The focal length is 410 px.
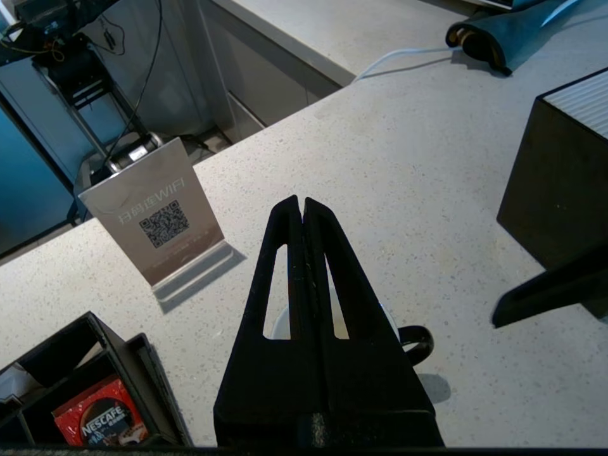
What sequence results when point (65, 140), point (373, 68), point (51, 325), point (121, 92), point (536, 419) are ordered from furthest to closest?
point (65, 140) → point (121, 92) → point (373, 68) → point (51, 325) → point (536, 419)

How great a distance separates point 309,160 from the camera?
55.0cm

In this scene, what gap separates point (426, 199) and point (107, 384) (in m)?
0.379

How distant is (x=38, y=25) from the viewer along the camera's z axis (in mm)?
945

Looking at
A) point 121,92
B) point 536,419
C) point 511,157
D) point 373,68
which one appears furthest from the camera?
point 121,92

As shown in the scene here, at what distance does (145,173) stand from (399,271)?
0.268 meters

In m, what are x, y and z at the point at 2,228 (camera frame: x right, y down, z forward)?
(-1.197, 0.001, 1.525)

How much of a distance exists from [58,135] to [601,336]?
170.1 cm

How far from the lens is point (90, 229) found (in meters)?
0.526

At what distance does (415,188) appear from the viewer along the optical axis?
0.497m

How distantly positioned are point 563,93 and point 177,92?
1.550m

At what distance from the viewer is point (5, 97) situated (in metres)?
1.301

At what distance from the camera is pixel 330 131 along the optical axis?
22.83 inches

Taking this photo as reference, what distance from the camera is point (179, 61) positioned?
155.6cm

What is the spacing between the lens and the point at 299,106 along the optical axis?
93.3 cm

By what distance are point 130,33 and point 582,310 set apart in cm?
141.7

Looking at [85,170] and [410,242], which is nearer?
[410,242]

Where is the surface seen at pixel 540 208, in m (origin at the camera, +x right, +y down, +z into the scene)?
(0.208, -0.017, 0.382)

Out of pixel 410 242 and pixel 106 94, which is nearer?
pixel 410 242

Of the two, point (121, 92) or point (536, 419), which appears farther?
point (121, 92)

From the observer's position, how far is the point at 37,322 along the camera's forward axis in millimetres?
445

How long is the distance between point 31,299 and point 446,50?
676mm

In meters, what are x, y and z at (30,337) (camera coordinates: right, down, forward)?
(-0.308, 0.124, 0.433)
